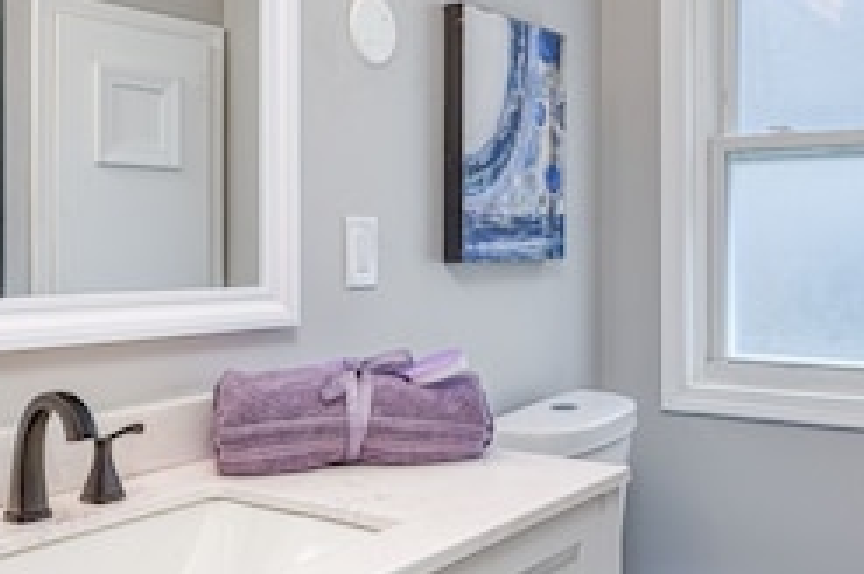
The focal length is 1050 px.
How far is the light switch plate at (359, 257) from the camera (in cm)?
188.1
